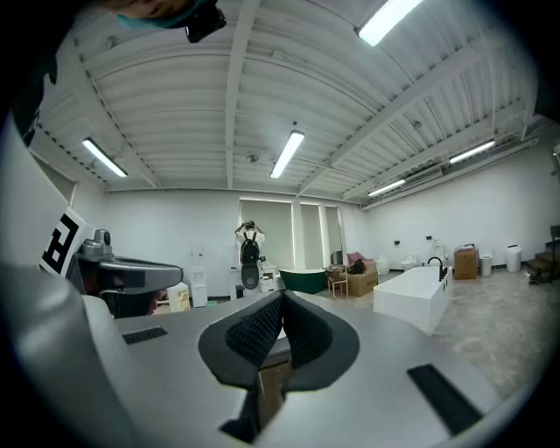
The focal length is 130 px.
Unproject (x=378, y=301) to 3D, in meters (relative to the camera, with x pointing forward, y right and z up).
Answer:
(1.450, 1.284, -1.039)

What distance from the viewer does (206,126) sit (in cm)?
161.0

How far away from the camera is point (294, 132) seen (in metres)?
1.576

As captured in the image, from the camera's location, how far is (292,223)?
415.6 cm

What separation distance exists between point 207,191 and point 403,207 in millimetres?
6301

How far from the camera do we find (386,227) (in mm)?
4353

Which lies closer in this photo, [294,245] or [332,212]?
[294,245]

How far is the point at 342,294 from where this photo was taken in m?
2.955

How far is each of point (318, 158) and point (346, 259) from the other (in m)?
3.636

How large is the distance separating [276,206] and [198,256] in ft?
8.458

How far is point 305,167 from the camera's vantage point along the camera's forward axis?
3012 millimetres

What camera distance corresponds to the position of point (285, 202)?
13.858 feet

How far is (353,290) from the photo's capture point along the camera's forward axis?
2779mm

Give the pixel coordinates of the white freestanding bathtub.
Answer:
(411,294)

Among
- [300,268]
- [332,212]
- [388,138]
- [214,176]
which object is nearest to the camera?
[388,138]

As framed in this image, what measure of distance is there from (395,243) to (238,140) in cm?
566.5

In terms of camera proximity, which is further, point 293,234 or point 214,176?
point 293,234

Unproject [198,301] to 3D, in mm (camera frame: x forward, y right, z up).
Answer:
(2378, -1905, -1664)
